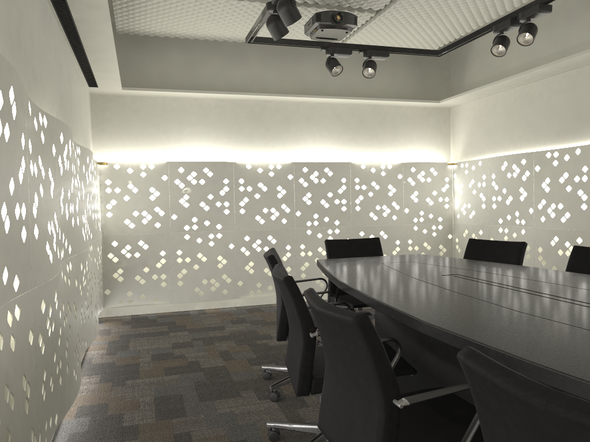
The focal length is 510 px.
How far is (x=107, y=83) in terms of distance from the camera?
165 inches

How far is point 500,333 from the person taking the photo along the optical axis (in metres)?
1.38

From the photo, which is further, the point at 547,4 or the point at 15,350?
the point at 547,4

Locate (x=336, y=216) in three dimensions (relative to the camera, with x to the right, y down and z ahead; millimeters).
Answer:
(415, -44, 5151)

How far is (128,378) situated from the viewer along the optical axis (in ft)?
9.86

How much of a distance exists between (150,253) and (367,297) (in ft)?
10.1

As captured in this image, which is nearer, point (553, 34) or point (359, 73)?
point (553, 34)

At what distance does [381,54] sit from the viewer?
356 centimetres

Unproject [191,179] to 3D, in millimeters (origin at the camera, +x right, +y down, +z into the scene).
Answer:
(-988, -397, 4854)

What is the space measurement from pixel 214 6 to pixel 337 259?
2.14 meters

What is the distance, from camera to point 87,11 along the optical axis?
8.61ft

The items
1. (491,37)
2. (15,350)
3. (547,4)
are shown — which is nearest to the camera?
(15,350)

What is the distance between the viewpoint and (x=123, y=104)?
4.66 metres

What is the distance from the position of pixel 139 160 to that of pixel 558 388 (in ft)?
13.9

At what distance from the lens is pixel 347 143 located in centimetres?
530

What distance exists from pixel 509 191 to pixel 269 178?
223 centimetres

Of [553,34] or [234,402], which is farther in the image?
[553,34]

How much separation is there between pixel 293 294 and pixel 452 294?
615 mm

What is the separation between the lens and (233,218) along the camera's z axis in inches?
191

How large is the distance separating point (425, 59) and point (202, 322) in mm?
3615

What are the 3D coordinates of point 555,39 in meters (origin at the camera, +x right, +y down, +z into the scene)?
(2.14, -1.49, 4.19)

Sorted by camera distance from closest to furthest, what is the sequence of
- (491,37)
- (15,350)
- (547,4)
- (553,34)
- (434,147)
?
(15,350) < (547,4) < (553,34) < (491,37) < (434,147)

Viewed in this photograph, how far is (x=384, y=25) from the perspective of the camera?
169 inches
